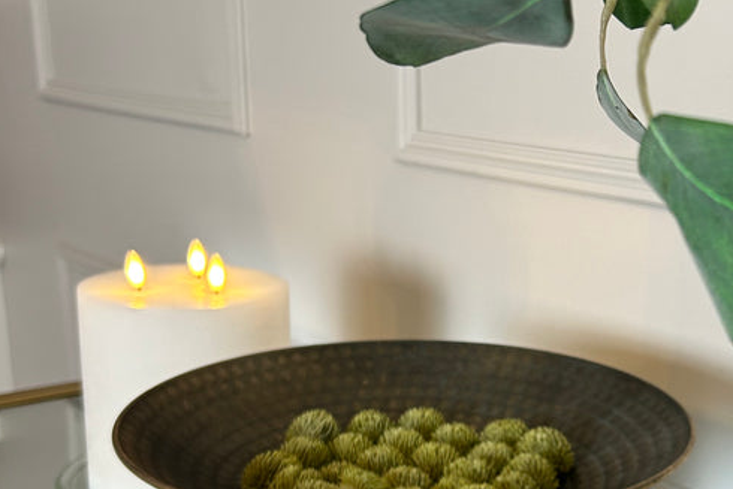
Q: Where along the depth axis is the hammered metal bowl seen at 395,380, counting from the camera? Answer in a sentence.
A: The camera's distance to the hammered metal bowl seen at 395,380 comes out to 1.15 metres.
